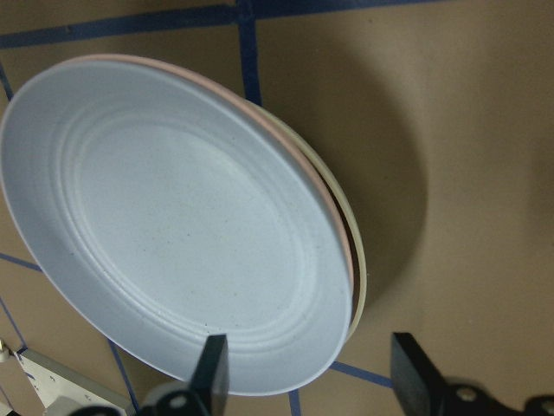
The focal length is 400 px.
1. Robot, how far forward along the gripper's axis is the pale blue plate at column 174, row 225 from your fingertips, in inches? Return JSON.
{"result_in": 4.3}
2. Horizontal alignment with the pale blue plate requires moving which way, left or right? Return JSON.
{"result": "left"}
